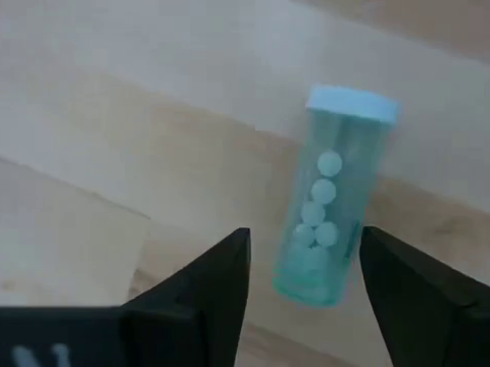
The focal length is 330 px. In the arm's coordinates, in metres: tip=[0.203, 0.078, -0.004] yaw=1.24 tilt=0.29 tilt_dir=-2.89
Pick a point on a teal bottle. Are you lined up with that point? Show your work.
Teal bottle: at (334, 199)
Going straight down, the gripper lands at: (308, 238)
Offset right in the image ≈ 0.008 m
Offset up in the image ≈ 0.013 m
Image right, in the arm's axes = (cos(yaw), sin(yaw)) = (cos(1.24), sin(1.24)) = (0.325, 0.946)
Image up, in the arm's axes = (-sin(yaw), cos(yaw)) = (-0.946, 0.325)
Move = offset right × image right + offset up × image up = 0.008 × (0.325, 0.946) + 0.013 × (-0.946, 0.325) = (-0.010, 0.012) m
Target = tip + move = (0.203, 0.078) + (-0.010, 0.012) = (0.193, 0.090) m
Distance to move = √((-0.010)² + 0.012²) = 0.016 m
Lined up (within 0.02 m)? 0.016 < 0.02, so yes
